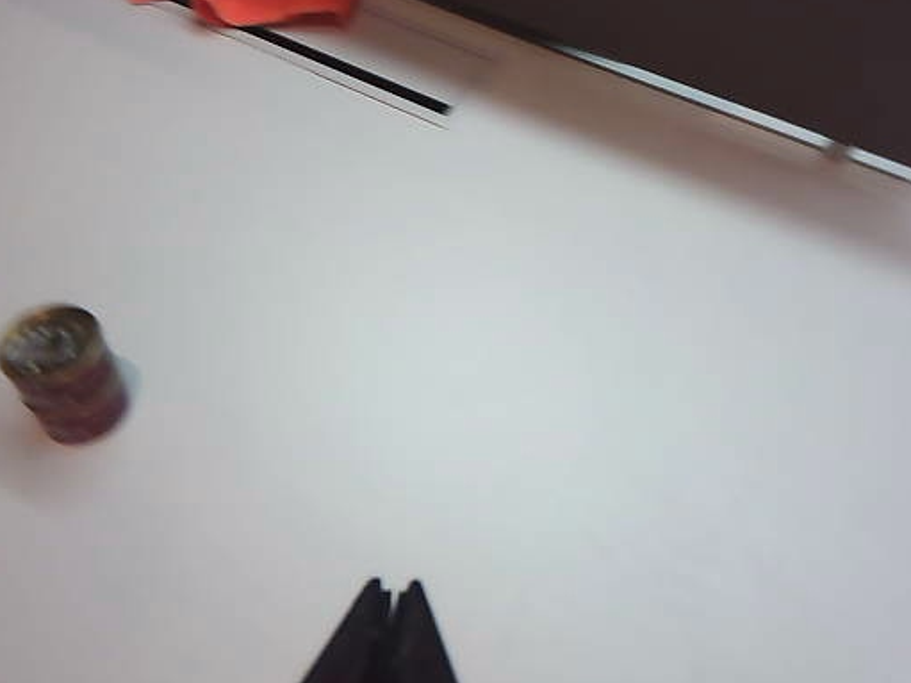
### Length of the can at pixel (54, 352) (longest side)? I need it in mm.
I'd guess 87 mm.

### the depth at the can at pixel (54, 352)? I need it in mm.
Around 451 mm.

